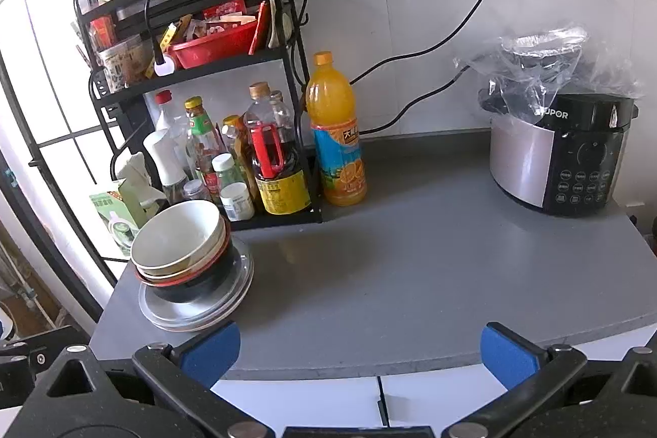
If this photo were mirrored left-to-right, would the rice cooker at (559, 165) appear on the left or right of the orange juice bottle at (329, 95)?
left

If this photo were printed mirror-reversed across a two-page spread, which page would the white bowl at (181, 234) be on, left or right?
right

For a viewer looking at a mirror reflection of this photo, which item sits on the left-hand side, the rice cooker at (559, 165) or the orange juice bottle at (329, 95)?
the rice cooker

